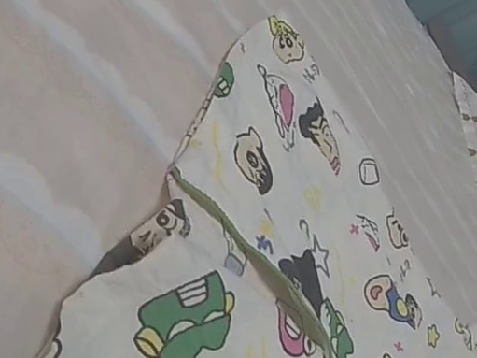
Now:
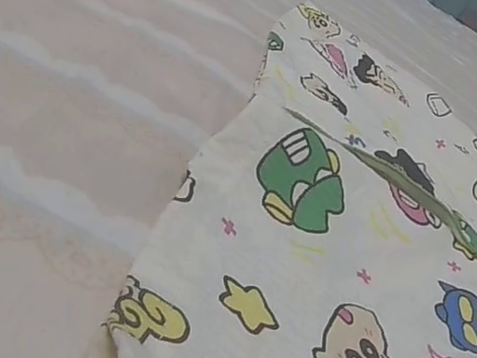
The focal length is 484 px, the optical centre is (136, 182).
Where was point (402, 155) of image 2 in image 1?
[307, 258]
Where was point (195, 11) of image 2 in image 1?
[148, 16]
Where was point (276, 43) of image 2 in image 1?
[226, 82]
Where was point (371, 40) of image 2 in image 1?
[332, 69]
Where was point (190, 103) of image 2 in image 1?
[93, 183]
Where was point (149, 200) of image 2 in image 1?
[1, 350]
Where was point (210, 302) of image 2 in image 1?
out of view
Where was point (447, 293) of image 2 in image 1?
out of view
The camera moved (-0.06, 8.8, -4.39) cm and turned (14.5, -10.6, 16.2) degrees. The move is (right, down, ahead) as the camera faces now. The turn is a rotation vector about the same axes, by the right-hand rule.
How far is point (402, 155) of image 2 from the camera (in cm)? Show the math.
Match in image 1: (307, 258)
Lens distortion: too large to triangulate
Depth by eye ~ 27.9 cm
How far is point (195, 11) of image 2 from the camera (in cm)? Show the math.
Match in image 1: (148, 16)
Lens distortion: too large to triangulate
Depth by eye ~ 32.7 cm
